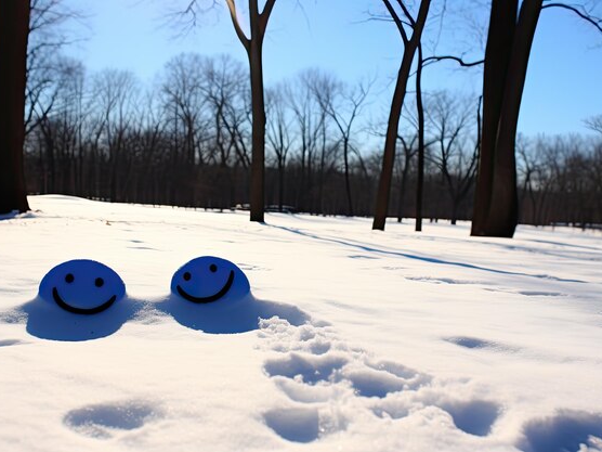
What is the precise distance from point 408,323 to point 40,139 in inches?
1559

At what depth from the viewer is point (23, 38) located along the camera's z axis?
6910 millimetres

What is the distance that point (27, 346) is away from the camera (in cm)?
151

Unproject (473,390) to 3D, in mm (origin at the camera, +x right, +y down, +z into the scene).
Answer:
(526, 501, 1237)

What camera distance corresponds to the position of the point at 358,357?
149cm

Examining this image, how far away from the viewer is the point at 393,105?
9.99m

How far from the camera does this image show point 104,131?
1456 inches

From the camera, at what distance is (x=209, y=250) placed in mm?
4107

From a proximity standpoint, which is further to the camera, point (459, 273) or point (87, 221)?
point (87, 221)

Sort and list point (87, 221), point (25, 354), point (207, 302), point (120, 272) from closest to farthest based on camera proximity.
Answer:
point (25, 354) → point (207, 302) → point (120, 272) → point (87, 221)

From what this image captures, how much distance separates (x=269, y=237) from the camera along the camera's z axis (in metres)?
5.99

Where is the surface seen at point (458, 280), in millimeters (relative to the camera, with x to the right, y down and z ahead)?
(1243, 427, 3204)

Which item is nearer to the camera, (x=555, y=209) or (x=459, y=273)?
(x=459, y=273)

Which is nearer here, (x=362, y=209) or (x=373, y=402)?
(x=373, y=402)

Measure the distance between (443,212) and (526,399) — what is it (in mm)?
56515

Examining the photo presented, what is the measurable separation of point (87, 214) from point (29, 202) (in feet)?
11.7

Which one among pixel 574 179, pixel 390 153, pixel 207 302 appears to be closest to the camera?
pixel 207 302

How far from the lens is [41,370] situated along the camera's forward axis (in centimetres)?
132

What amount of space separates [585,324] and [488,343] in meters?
0.74

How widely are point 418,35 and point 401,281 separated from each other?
28.4ft

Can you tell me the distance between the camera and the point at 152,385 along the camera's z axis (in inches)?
49.0

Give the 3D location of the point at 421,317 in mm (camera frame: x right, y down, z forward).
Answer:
(621, 467, 2093)

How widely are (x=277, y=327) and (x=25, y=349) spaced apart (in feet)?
3.10
